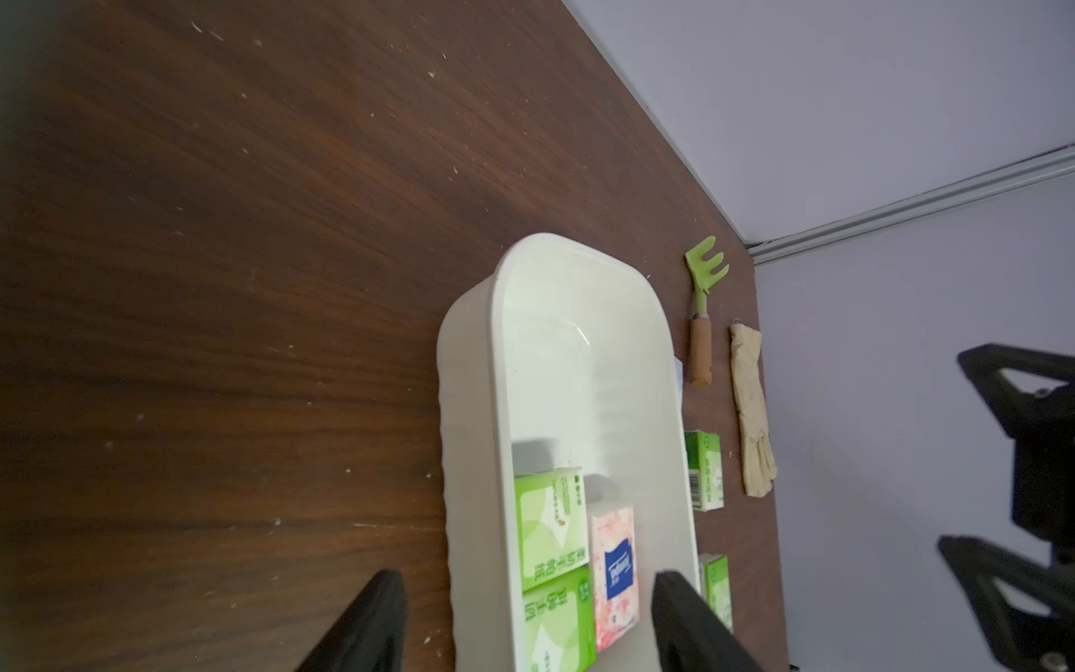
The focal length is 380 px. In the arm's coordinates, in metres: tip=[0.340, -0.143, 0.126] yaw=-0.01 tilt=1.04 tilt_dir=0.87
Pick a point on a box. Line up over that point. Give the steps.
Box: at (550, 495)
Where the gripper would land: (358, 528)
Error right in the image: about 0.088 m
Error up in the image: about 0.009 m
Image right, in the arm's axes = (cos(yaw), sin(yaw)) = (cos(-0.01), sin(-0.01)) = (1.000, -0.010)
Image up, in the arm's axes = (-sin(yaw), cos(yaw)) = (0.010, 1.000)
Move = error right * image right + error up * image up = 0.088 * (1.000, -0.010) + 0.009 * (0.010, 1.000) = (0.088, 0.008) m
Target = tip + move = (0.340, -0.143) + (0.088, 0.008) = (0.428, -0.135) m
Length of the move = sqrt(0.088^2 + 0.008^2) = 0.088 m
Lined up already (within 0.02 m)? 0.088 >= 0.02, so no
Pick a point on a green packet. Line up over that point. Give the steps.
Green packet: at (703, 444)
Where the gripper would land: (358, 528)
Error right in the image: about 0.329 m
Error up in the image: about 0.043 m
Image right, in the arm's axes = (cos(yaw), sin(yaw)) = (cos(-0.01), sin(-0.01)) = (1.000, -0.010)
Image up, in the arm's axes = (-sin(yaw), cos(yaw)) = (0.010, 1.000)
Move = error right * image right + error up * image up = 0.329 * (1.000, -0.010) + 0.043 * (0.010, 1.000) = (0.329, 0.040) m
Target = tip + move = (0.340, -0.143) + (0.329, 0.040) = (0.669, -0.103) m
Length of the move = sqrt(0.329^2 + 0.040^2) = 0.331 m
Lined up already (within 0.02 m)? 0.331 >= 0.02, so no
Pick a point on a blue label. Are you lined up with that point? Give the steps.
Blue label: at (621, 558)
Where the gripper would land: (358, 528)
Error right in the image: about 0.156 m
Error up in the image: about -0.030 m
Image right, in the arm's axes = (cos(yaw), sin(yaw)) = (cos(-0.01), sin(-0.01)) = (1.000, -0.010)
Image up, in the arm's axes = (-sin(yaw), cos(yaw)) = (0.010, 1.000)
Move = error right * image right + error up * image up = 0.156 * (1.000, -0.010) + (-0.030) * (0.010, 1.000) = (0.156, -0.032) m
Target = tip + move = (0.340, -0.143) + (0.156, -0.032) = (0.496, -0.175) m
Length of the move = sqrt(0.156^2 + (-0.032)^2) = 0.159 m
Lined up (within 0.02 m)? 0.159 >= 0.02, so no
